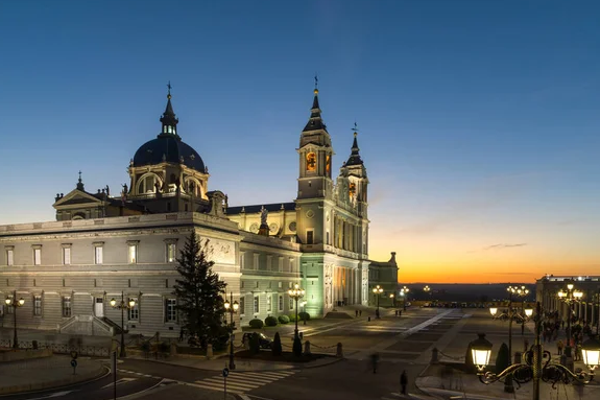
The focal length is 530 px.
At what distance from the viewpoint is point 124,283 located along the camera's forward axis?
53768 mm

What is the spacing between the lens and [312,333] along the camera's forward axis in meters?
57.9

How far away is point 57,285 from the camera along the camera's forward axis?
189 feet

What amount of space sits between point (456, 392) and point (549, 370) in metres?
4.63

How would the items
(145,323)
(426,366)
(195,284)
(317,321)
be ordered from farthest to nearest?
(317,321), (145,323), (195,284), (426,366)

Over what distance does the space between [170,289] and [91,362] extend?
16413mm

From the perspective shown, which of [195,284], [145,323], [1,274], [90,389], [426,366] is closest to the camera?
[90,389]

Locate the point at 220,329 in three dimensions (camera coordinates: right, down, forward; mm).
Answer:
(-6148, 10034, 41150)

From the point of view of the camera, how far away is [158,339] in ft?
146

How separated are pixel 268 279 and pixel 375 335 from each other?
1970 centimetres

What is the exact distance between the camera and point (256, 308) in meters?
67.7

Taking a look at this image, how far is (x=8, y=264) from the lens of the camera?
202 ft

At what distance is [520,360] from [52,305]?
4774cm

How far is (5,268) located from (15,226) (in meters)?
5.09

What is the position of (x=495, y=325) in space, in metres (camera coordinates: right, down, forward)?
(25.93, 16.65, 70.60)

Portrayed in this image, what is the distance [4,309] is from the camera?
61613 mm

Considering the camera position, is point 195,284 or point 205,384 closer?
point 205,384

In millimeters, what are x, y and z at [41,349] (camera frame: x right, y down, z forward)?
(-18841, 10869, 38634)

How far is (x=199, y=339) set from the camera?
4127 cm

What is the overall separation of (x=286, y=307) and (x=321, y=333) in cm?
1896

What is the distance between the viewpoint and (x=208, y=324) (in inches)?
1618

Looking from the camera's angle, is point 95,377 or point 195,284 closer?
point 95,377

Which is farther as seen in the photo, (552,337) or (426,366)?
(552,337)
